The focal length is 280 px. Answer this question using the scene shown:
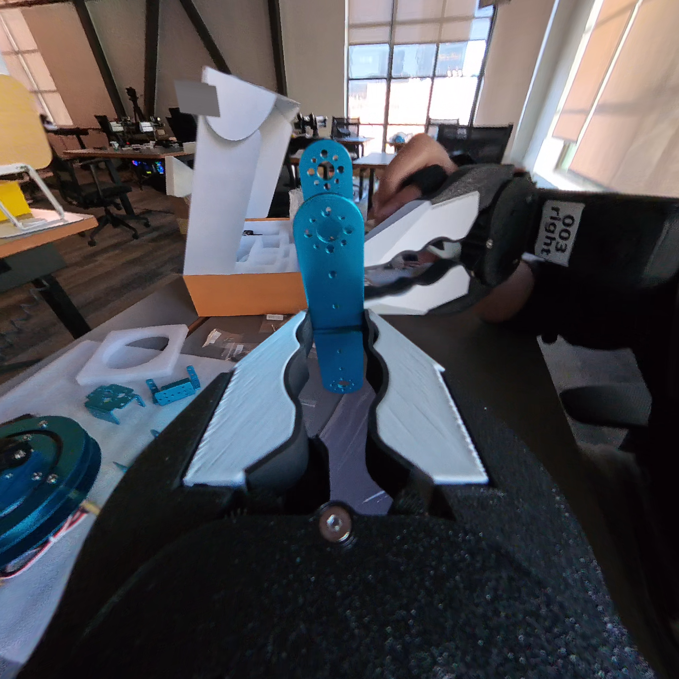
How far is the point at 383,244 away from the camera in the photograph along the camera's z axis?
0.153 metres

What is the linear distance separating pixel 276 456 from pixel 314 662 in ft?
0.116

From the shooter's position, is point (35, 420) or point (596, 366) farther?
point (596, 366)

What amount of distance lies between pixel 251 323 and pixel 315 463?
297 millimetres

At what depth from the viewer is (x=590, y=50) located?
333.9 centimetres

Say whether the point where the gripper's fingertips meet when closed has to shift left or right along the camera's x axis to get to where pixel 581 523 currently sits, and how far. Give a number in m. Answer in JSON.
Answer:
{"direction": "right", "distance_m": 0.230}

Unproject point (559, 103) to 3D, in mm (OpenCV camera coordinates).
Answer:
(2959, -3173, 3823)

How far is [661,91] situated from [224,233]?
3.709m

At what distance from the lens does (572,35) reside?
364.4 cm

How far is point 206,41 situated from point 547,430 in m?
7.242

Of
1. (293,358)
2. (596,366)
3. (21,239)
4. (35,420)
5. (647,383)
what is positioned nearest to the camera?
(293,358)

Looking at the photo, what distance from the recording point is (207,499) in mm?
59

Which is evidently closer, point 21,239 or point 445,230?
point 445,230

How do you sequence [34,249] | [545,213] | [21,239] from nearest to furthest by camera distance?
[545,213]
[21,239]
[34,249]

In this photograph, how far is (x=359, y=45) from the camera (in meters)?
4.633

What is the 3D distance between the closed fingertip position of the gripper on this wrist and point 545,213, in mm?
168

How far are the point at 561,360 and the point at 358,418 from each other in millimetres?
1695

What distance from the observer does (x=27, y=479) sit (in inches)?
8.76

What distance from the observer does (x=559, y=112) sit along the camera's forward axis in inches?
152.07

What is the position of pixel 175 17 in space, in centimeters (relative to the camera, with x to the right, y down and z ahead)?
(-269.1, -530.3, 468.7)

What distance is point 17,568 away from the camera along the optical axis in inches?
9.24

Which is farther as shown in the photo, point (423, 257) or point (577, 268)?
point (423, 257)

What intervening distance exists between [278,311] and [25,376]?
379 millimetres

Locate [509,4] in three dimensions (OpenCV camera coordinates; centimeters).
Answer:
(226.7, -448.4, 380.8)

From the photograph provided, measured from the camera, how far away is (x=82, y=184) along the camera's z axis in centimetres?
280.3

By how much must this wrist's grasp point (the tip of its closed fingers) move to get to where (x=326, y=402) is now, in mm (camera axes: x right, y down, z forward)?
(-18, 99, 227)

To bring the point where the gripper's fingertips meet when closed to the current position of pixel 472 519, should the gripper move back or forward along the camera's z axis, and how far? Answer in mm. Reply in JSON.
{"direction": "back", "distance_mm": 97}
